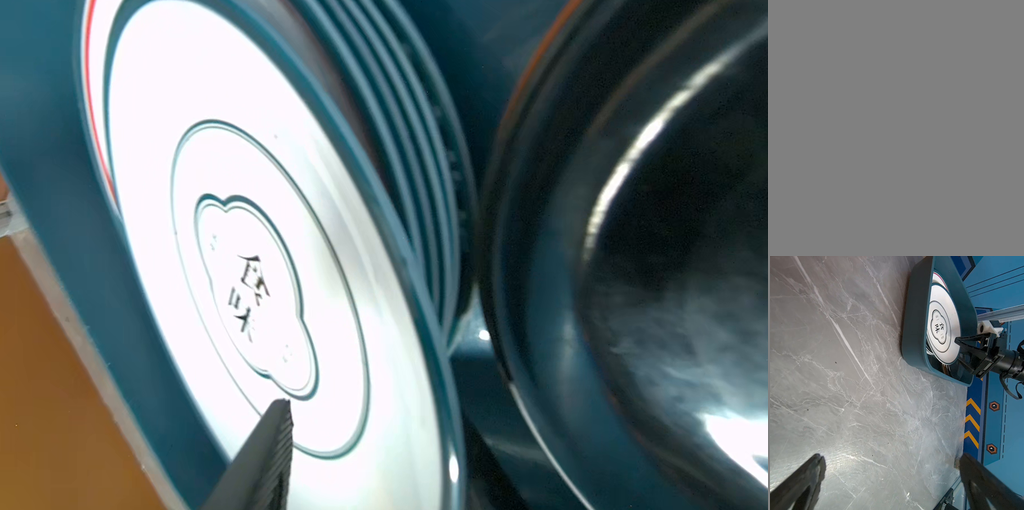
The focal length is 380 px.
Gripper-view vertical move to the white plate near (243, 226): up
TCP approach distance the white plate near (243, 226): 52 mm
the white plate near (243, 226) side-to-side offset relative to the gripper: 39 mm to the left
